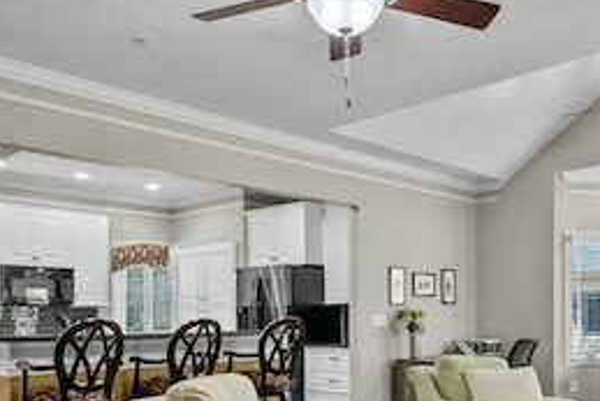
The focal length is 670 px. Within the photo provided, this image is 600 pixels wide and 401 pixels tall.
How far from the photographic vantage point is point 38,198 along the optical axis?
7.70 metres

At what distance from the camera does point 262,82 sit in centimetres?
437

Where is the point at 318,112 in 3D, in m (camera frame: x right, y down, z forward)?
(0.15, -0.60, 4.99)

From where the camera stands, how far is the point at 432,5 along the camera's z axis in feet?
8.94

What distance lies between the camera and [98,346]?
14.0 ft

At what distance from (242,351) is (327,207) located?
1910 mm

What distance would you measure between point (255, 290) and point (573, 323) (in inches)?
133

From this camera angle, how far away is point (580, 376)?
6707 millimetres

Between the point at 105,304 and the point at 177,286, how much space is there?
875 mm

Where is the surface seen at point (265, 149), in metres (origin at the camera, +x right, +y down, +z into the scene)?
(-0.26, -0.36, 5.42)

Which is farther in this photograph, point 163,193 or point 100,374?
point 163,193

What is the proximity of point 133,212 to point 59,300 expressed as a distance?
1.51m

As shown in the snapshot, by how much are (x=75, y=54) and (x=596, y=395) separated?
5.86m

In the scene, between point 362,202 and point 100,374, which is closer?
point 100,374

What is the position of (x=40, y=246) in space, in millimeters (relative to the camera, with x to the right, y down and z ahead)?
(-2807, 552, 7572)

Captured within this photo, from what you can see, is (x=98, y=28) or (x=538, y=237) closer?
(x=98, y=28)

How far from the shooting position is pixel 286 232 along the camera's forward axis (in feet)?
22.5

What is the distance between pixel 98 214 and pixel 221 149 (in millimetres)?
3669

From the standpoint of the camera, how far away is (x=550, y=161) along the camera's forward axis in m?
6.95

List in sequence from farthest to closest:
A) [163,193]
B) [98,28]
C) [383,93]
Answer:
[163,193], [383,93], [98,28]

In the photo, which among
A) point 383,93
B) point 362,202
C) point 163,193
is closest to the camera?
point 383,93

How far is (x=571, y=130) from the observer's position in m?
6.83

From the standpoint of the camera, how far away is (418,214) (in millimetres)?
6808
